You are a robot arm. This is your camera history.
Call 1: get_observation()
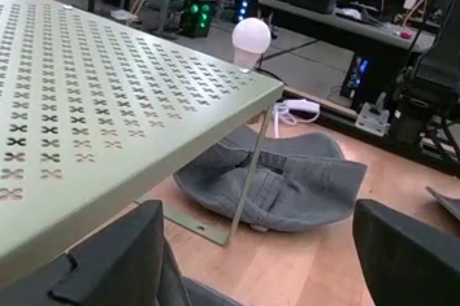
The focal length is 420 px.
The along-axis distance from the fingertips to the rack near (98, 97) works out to 9.7cm.
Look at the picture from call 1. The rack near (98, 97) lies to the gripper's left.
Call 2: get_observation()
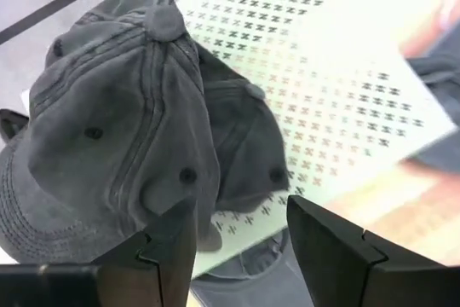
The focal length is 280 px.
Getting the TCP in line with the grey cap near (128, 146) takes 5.2cm left and 1.4cm up.
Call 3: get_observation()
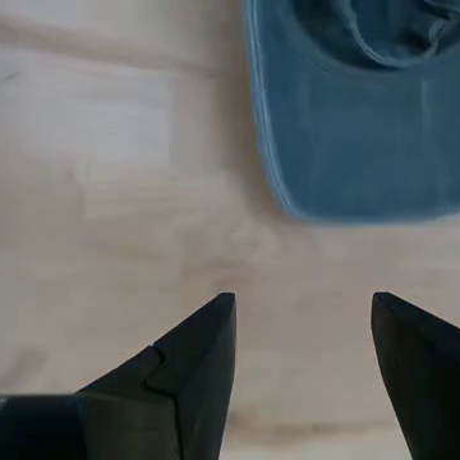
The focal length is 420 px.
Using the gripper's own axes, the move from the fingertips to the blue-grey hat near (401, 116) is 6.4cm right, 3.9cm up and 13.4cm forward.
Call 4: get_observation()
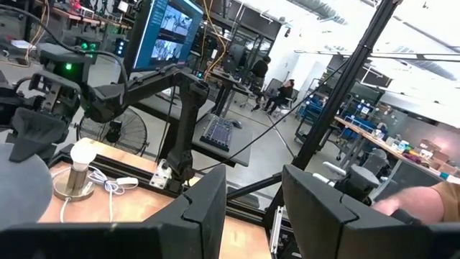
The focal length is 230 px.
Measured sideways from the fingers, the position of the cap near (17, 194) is 28.7cm left.
